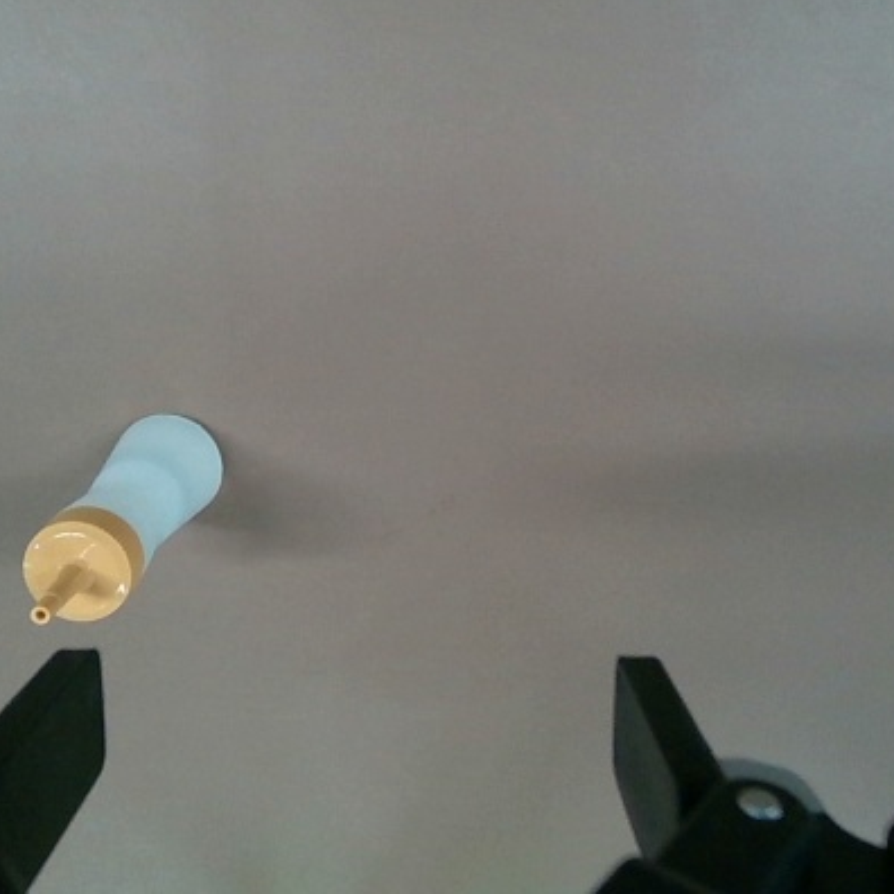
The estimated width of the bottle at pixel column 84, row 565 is 5 centimeters.
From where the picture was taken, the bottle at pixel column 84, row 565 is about 41 centimeters away.
